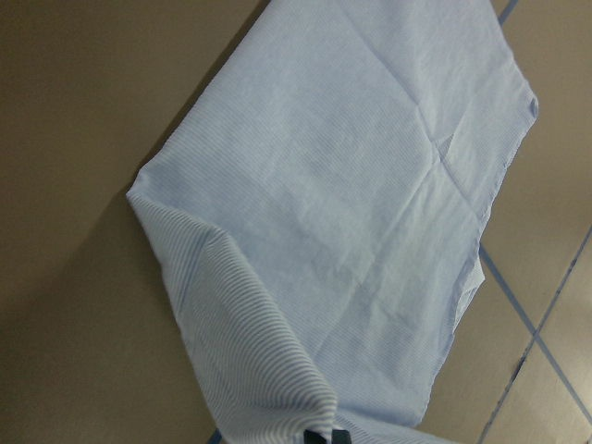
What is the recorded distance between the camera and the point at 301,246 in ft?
1.11

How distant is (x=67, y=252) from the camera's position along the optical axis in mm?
251

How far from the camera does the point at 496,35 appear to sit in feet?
1.48

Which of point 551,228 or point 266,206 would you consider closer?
point 266,206

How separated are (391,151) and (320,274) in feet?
0.42

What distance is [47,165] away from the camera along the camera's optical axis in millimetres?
236

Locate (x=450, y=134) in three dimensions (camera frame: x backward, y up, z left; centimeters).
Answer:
(-43.1, 9.0, -15.4)

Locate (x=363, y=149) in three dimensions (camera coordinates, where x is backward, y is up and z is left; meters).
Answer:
(-0.364, 0.064, -0.056)

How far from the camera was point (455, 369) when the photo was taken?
1.690 ft

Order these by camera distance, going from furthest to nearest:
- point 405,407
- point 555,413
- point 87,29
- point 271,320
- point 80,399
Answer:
1. point 555,413
2. point 405,407
3. point 80,399
4. point 87,29
5. point 271,320

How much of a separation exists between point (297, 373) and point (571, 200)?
598 mm

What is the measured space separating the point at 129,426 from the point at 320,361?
0.16 metres

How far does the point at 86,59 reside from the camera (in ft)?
0.77

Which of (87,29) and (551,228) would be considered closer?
(87,29)

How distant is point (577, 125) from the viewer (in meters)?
0.59

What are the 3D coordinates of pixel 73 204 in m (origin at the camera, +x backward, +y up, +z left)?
(-0.247, 0.011, 0.128)

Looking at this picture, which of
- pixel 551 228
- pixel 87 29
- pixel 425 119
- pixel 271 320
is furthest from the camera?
pixel 551 228

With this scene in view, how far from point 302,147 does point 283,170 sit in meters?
0.02

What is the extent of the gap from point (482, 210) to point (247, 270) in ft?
1.13

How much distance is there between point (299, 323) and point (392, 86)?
218 mm

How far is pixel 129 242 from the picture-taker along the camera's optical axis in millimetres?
268

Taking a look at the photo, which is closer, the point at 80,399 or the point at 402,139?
the point at 80,399

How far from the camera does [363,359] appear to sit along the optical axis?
403 millimetres
